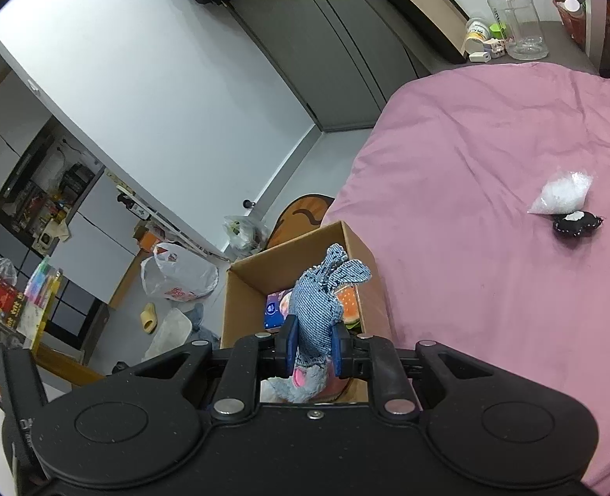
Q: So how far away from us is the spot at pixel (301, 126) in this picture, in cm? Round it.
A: 150 centimeters from the camera.
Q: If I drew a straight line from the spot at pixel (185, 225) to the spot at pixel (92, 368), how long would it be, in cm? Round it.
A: roughly 175 centimeters
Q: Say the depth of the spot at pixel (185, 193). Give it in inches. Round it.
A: It's roughly 45 inches from the lens.
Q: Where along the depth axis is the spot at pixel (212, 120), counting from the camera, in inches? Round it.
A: Maybe 46 inches.
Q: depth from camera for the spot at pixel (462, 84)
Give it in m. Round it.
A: Roughly 0.41 meters.
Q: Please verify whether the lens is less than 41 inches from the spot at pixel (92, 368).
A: No
